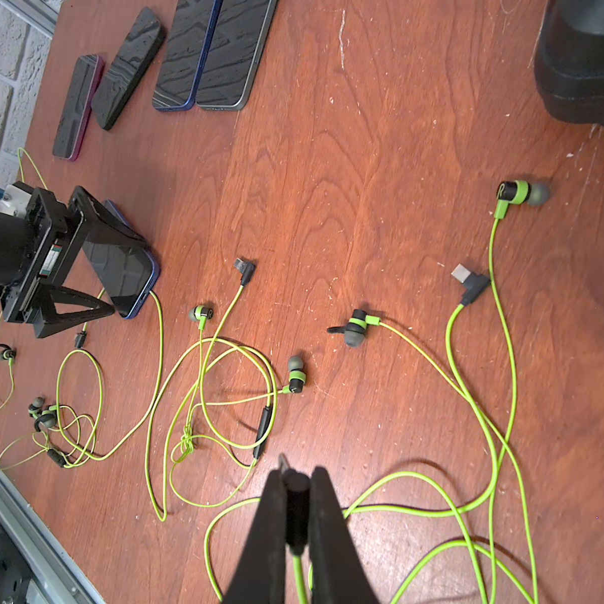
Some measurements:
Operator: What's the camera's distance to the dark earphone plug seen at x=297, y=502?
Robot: About 0.080m
